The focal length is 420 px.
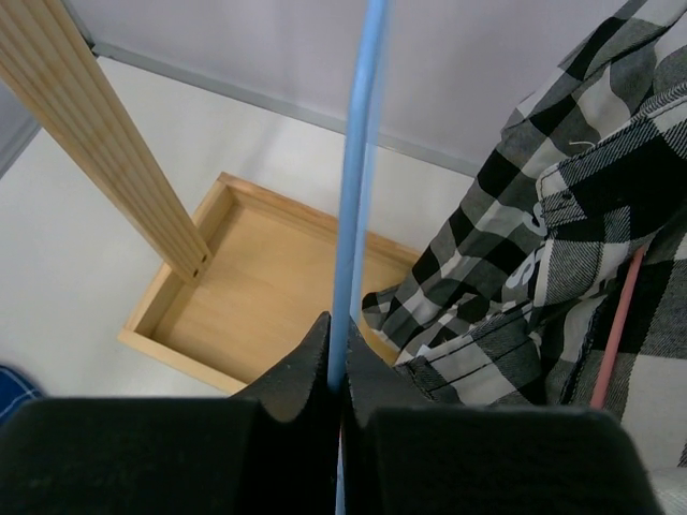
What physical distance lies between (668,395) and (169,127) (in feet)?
2.16

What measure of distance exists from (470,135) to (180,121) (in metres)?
0.43

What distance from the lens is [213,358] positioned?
0.50 meters

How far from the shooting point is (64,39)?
0.22 metres

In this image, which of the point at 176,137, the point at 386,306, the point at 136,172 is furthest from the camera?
the point at 176,137

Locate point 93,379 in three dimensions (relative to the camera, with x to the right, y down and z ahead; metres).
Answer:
(-0.290, 0.138, 0.484)

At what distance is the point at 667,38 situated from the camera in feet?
0.68

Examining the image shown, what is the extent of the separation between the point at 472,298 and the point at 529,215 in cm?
9.2

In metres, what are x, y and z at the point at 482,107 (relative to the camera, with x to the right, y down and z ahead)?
(0.181, -0.199, 0.545)

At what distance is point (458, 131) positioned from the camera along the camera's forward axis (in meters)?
0.59

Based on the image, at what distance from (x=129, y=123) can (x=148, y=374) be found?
12.24 inches

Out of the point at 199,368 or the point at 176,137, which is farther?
the point at 176,137

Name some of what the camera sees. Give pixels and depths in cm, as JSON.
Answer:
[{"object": "black-and-white checked shirt", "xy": [558, 237], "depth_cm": 18.2}]

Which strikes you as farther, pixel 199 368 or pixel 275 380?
pixel 199 368

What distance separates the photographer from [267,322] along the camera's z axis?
51.7 cm

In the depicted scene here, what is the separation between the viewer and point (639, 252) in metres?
0.18

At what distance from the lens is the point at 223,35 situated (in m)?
0.59

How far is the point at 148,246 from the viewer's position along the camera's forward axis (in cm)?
55.1
